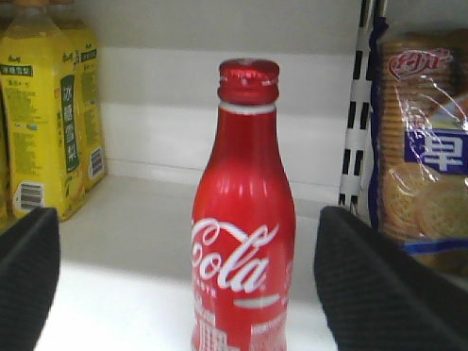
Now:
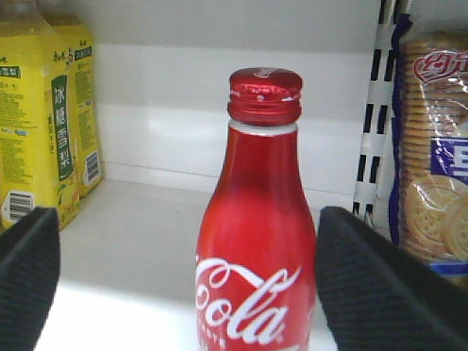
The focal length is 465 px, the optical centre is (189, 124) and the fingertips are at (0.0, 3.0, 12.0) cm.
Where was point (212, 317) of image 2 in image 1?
[205, 271]
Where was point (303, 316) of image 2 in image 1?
[282, 269]
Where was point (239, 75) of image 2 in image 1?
[226, 63]
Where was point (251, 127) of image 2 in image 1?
[237, 107]
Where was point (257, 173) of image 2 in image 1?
[241, 146]
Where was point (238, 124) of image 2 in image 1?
[226, 104]
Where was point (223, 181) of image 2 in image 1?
[213, 155]
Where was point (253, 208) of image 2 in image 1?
[238, 176]
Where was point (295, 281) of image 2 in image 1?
[274, 237]
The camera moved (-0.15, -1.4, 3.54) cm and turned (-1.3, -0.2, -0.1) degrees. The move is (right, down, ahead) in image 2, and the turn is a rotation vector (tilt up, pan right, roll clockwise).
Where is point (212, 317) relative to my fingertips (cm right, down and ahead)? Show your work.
In image 1: (205, 271)
Lens distortion: small
Without the rotation = (205, 271) rotated by (1.3, 0.2, 0.1) degrees = (206, 260)
Parallax in y = 260 − 317 = -57 px
Pixels from centre = 260 − 124 = 136 px
Depth = (focal length × move down − pixels from centre × move ahead) / parallax = (465 × (-1.4) − 136 × 3.54) / (-57) = (-651 − 481.44) / (-57) = -1132.44 / (-57) = 19.9 cm
Right of the camera = (x − centre x) × depth / focal length = (212 − 189) × 19.9 / 465 = 1.0 cm
Down from the camera = (y − centre y) × depth / focal length = (317 − 124) × 19.9 / 465 = 8.3 cm
Offset = (right, down, depth) − fingertips = (1.0, 8.3, 19.9) − (0.0, 3.0, 12.0) = (1.0, 5.3, 7.9) cm
If I closed now, would that point be between the fingertips? no
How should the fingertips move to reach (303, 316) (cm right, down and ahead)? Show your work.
In image 1: (282, 269)
Lens distortion: small
Without the rotation = (282, 269) rotated by (1.3, 0.2, 0.1) degrees = (283, 258)
Parallax in y = 258 − 316 = -58 px
Pixels from centre = 258 − 124 = 134 px
Depth = (focal length × move down − pixels from centre × move ahead) / parallax = (465 × (-1.4) − 134 × 3.54) / (-58) = (-651 − 474.36) / (-58) = -1125.36 / (-58) = 19.4 cm
Right of the camera = (x − centre x) × depth / focal length = (303 − 189) × 19.4 / 465 = 4.8 cm
Down from the camera = (y − centre y) × depth / focal length = (316 − 124) × 19.4 / 465 = 8.0 cm
Offset = (right, down, depth) − fingertips = (4.8, 8.0, 19.4) − (0.0, 3.0, 12.0) = (4.8, 5.0, 7.4) cm
If I closed now, would that point be between the fingertips? no
